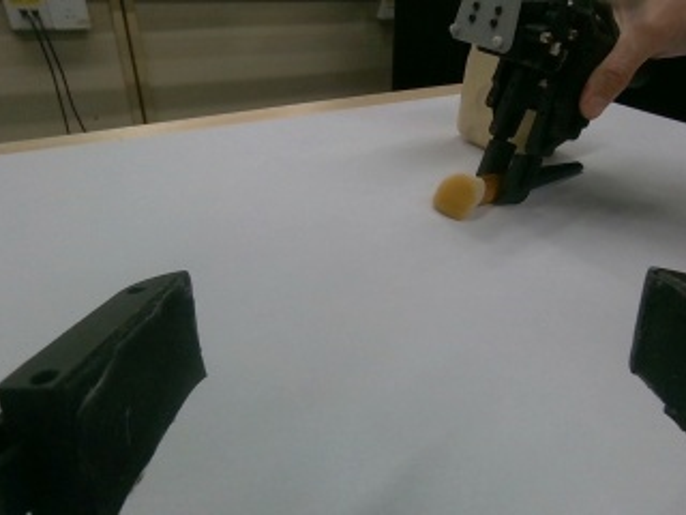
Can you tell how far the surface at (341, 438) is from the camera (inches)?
6.9 in

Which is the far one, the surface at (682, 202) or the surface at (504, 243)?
the surface at (682, 202)

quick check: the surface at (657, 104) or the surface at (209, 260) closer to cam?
the surface at (209, 260)

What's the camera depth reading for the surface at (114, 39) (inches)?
51.4 in

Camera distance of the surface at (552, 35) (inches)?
10.7 in

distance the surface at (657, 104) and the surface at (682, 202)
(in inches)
21.7 in

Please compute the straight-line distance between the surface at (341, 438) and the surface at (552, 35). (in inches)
10.2 in

